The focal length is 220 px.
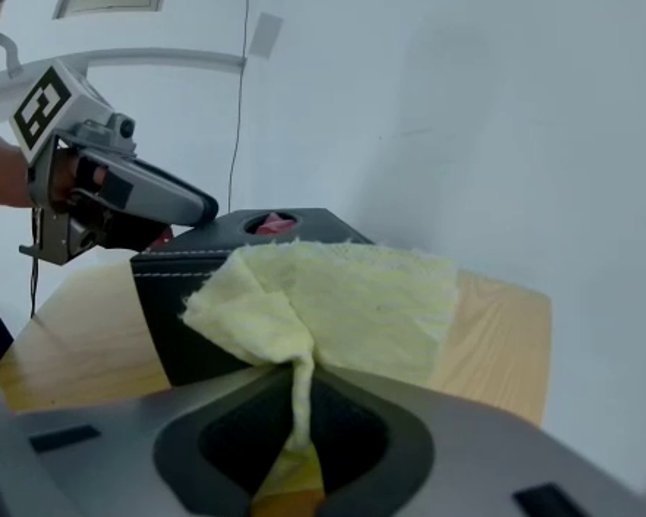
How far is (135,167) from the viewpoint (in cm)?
11.5

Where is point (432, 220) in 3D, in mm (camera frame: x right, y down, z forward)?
(222, -76, 425)

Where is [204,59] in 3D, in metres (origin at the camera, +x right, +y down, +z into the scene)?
(-0.467, -0.833, 0.643)

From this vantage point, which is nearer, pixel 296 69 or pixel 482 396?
pixel 482 396

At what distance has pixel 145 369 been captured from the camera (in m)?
0.131

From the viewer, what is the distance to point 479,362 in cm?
15.9

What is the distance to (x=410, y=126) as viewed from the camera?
1.372 feet

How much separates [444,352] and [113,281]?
1.534ft

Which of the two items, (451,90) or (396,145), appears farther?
(396,145)

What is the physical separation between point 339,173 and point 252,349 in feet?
1.901

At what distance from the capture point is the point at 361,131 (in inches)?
20.43

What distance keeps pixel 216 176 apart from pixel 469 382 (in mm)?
1006

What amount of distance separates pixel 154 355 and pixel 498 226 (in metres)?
0.499

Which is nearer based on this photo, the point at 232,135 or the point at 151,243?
the point at 151,243

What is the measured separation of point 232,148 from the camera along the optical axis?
2.788 feet

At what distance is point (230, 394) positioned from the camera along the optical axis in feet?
0.223

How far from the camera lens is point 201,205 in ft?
0.485

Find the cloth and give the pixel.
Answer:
[334,300]
